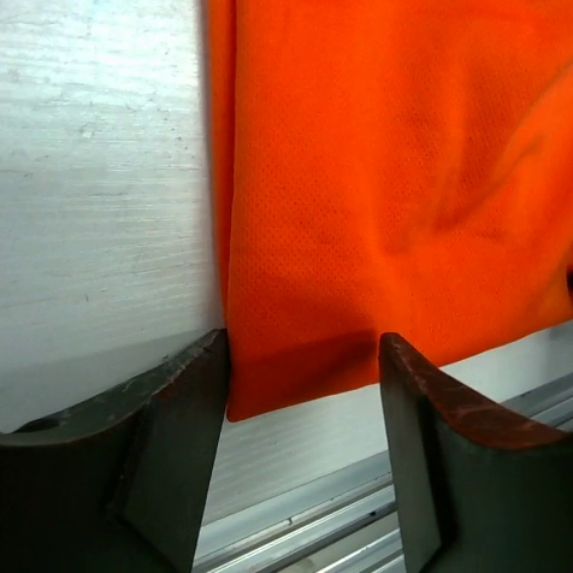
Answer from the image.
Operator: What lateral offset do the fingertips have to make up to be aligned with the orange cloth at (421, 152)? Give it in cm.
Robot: Best guess: 3.9 cm right.
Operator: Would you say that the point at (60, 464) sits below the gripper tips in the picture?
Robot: Yes.
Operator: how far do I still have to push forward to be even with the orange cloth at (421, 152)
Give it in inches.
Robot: The orange cloth at (421, 152) is 2.0 in ahead.
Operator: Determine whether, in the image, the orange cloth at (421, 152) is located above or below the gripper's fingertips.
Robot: The orange cloth at (421, 152) appears above the gripper's fingertips in the image.
